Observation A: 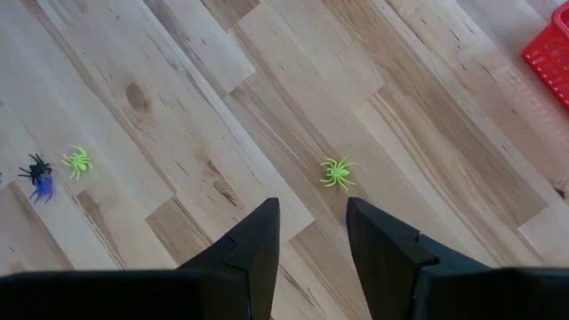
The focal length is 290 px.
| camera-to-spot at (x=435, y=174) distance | 10.1 inches |
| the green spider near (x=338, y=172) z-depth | 10.4 inches |
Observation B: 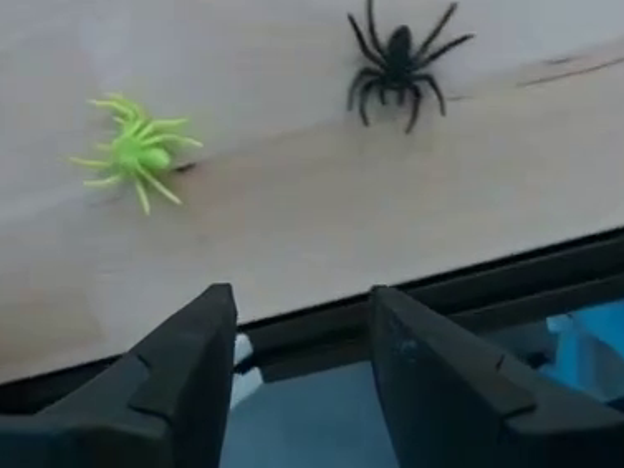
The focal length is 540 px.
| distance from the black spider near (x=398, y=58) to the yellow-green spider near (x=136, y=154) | 3.0 inches |
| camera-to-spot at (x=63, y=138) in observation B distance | 5.8 inches |
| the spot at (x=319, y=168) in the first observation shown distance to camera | 10.5 inches |
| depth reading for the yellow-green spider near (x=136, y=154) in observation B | 5.9 inches |
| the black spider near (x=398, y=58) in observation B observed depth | 5.7 inches |
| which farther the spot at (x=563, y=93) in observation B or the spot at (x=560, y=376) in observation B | the spot at (x=560, y=376) in observation B |
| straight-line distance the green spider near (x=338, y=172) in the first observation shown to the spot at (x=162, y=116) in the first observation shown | 7.1 inches |
